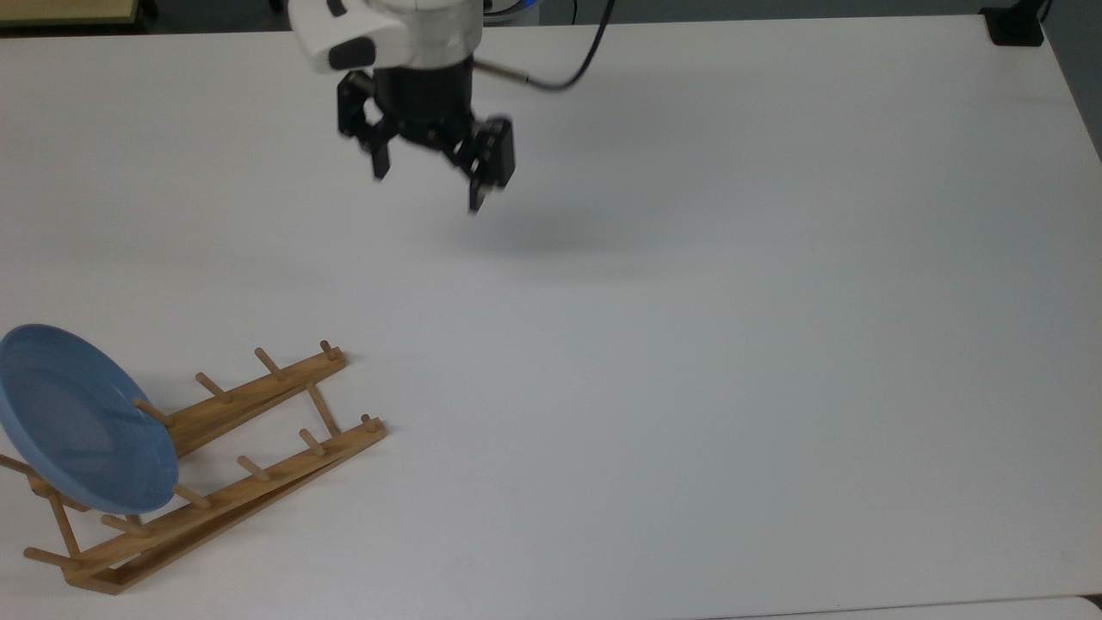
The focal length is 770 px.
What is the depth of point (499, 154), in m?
0.618
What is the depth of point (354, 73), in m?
0.624
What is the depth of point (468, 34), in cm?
53.5
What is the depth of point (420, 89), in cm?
56.0
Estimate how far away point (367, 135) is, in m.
0.655
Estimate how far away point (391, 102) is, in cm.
57.9
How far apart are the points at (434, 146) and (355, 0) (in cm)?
14.9
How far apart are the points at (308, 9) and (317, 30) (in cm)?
2.2
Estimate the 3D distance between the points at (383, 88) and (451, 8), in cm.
9.7
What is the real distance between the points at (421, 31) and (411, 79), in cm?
4.8
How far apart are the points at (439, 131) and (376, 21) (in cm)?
12.6
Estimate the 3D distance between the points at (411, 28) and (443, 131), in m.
0.118
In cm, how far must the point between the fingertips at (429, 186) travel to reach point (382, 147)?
5.3
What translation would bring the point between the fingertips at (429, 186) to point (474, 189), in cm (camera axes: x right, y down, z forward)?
4.5, 0.8, -3.4
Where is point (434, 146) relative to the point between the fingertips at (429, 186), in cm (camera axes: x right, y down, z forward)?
1.4, -2.3, -6.2
